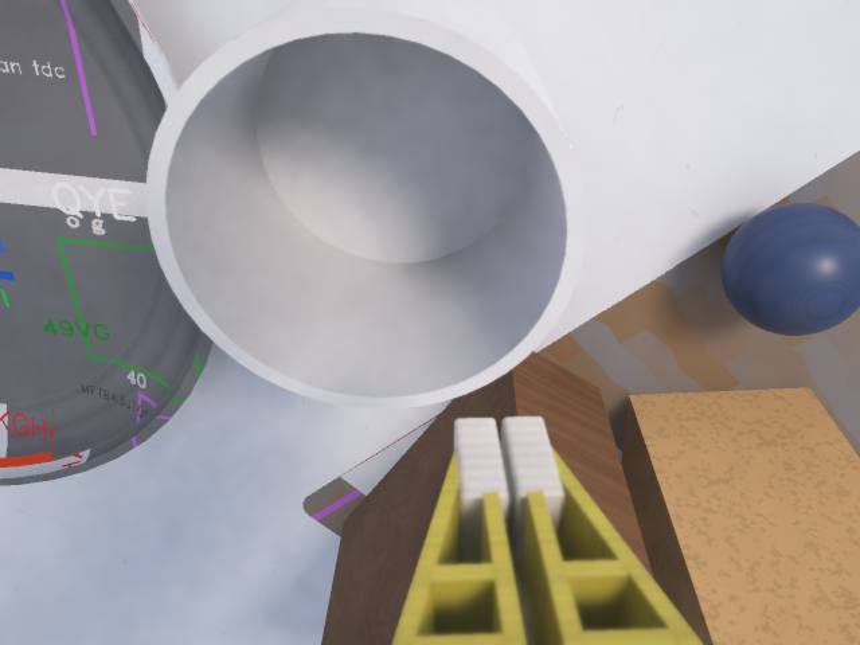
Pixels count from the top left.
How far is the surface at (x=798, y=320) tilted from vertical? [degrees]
66 degrees.
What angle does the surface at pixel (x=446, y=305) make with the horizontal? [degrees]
90 degrees.
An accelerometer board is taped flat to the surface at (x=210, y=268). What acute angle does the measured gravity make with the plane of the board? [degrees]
0 degrees.
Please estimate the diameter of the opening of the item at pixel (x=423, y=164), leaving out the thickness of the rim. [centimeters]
8.3 cm.
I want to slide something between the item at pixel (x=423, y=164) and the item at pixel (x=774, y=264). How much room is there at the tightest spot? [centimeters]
6.0 cm.
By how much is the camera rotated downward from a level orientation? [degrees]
55 degrees.
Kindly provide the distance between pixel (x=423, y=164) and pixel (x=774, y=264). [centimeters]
10.4 cm.
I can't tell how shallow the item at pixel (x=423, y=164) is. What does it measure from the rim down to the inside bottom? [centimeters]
6.8 cm.
